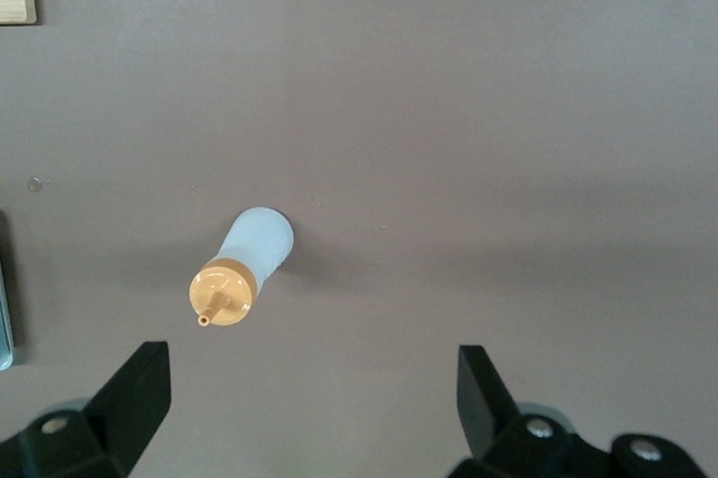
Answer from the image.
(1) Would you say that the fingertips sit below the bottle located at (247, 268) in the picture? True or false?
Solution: True.
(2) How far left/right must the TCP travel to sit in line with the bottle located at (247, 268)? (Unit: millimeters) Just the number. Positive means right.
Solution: -74
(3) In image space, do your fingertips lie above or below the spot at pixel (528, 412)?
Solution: Above.
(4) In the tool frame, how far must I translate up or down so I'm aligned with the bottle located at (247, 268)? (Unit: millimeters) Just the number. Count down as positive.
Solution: 48
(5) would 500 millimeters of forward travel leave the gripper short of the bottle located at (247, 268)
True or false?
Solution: False.
